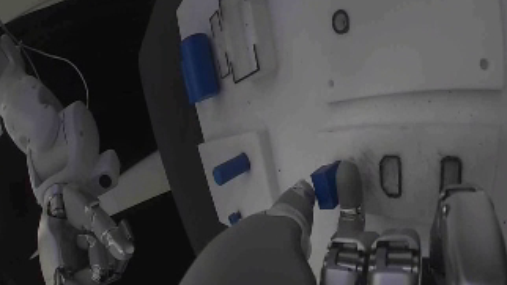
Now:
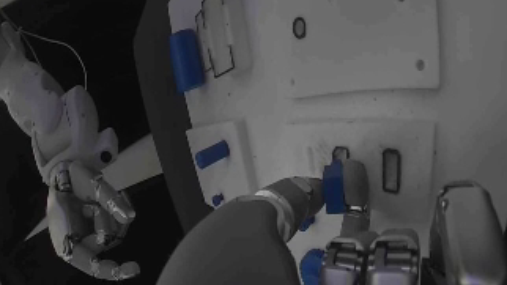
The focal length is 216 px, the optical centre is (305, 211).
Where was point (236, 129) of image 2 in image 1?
[259, 140]
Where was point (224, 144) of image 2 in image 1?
[244, 157]
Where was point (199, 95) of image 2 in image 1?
[212, 105]
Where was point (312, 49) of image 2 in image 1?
[356, 46]
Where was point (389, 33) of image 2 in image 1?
[449, 28]
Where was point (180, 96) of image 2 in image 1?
[190, 108]
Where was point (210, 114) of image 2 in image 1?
[225, 125]
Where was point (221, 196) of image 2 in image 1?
[238, 213]
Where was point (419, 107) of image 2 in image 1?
[479, 110]
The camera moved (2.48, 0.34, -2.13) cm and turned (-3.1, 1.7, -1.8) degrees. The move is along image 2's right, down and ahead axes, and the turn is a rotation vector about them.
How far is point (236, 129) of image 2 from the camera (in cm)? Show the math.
In image 1: (259, 140)
Lens distortion: too large to triangulate
Depth by eye: about 21.4 cm
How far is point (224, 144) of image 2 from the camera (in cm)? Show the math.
In image 1: (244, 157)
Lens distortion: too large to triangulate
Depth by eye: about 23.0 cm
